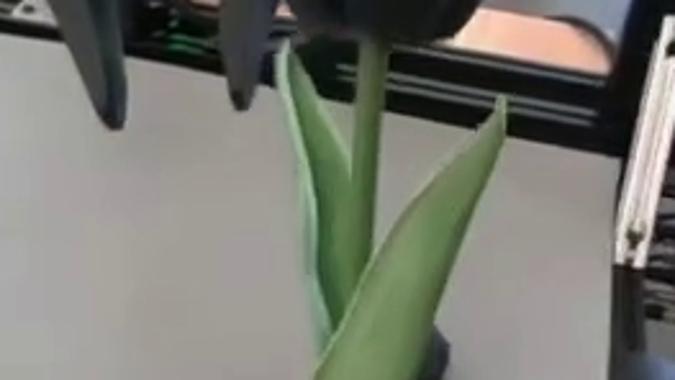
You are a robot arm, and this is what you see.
Query: Compute the depth of the surface at 560,52 in camera coordinates. Measure in mm.
Result: 689
Query: Compute the depth of the surface at 591,186 in camera coordinates. Measure in mm.
Result: 565
Query: Compute the depth of the surface at 671,78 in camera coordinates. Measure in mm.
Result: 519
Query: Compute the depth of the surface at 16,368 in camera coordinates. Measure in mm.
Result: 416
Query: Compute the depth of the surface at 229,304 in camera coordinates. Measure in mm.
Result: 461
Query: Compute the depth of the surface at 65,198 in camera coordinates. Measure in mm.
Result: 520
Query: what depth is the surface at 234,265 at
Measure in mm.
Result: 484
Query: Taking depth into account, what's the distance between the surface at 671,78 and the surface at 65,198 in mm?
Result: 381
